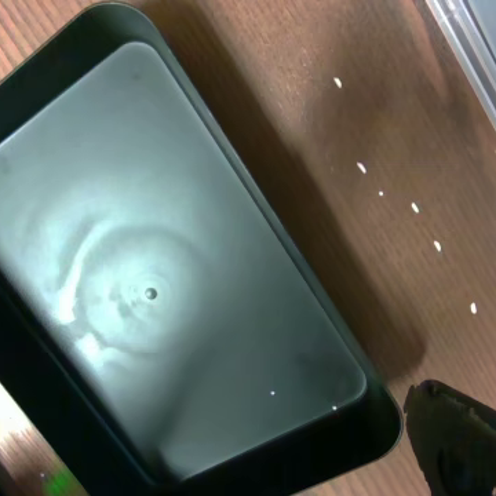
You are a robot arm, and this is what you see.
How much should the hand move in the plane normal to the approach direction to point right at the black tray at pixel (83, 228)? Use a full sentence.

It's 67 mm to the left and 35 mm down in the gripper's frame.

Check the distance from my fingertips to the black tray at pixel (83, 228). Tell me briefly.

193 mm.

